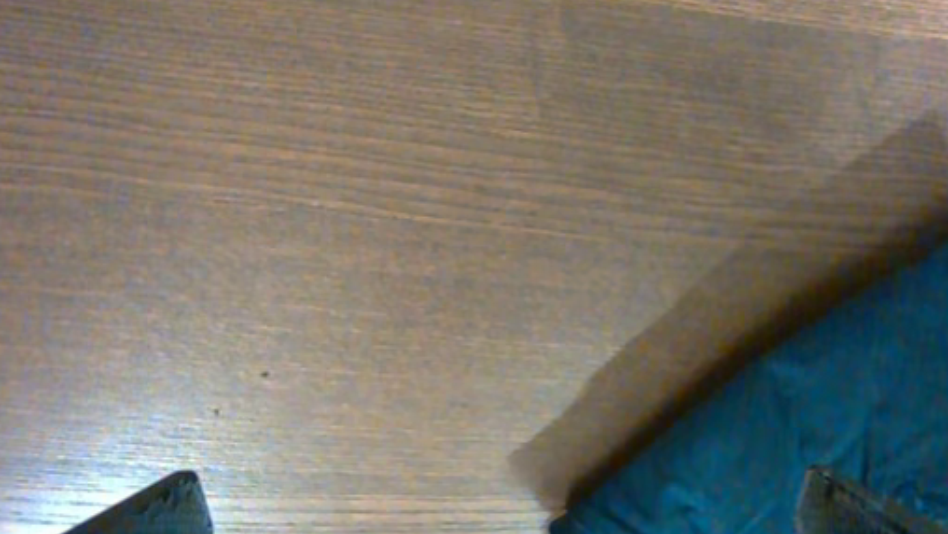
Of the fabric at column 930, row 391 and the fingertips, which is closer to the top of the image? the fabric at column 930, row 391
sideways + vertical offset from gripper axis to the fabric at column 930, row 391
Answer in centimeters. 18.0 right, 8.0 down
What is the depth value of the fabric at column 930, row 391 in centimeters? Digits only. 25.6
